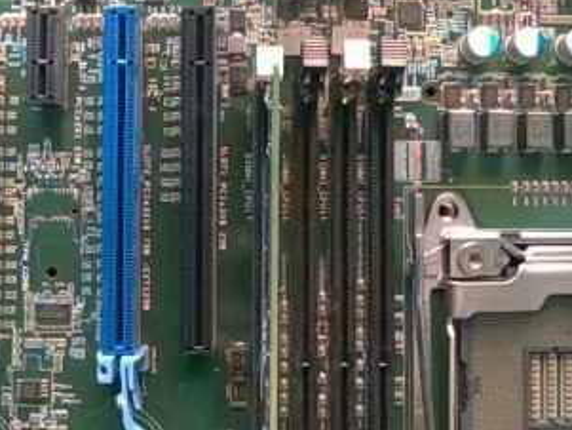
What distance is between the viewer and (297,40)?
20.2 centimetres

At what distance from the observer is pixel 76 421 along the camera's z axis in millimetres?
202

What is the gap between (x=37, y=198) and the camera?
20.0 centimetres

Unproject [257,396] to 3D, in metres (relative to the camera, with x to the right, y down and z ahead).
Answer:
(-0.008, 0.049, 0.206)

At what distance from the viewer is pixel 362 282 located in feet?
0.672

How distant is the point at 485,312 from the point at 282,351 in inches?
2.18

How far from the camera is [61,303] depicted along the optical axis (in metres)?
0.201

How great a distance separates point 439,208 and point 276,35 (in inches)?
2.56

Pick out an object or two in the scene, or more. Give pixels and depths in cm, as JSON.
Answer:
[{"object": "ram", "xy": [263, 254], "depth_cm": 20.1}, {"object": "empty processor socket", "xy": [555, 366], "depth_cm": 20.9}]

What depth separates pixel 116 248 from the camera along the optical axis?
0.194 m

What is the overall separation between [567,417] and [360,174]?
8.6 cm

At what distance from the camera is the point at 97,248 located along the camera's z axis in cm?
20.1

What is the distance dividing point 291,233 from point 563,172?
0.252 feet

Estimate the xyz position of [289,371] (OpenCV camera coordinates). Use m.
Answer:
(0.001, 0.042, 0.204)

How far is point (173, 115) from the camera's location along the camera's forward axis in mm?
202
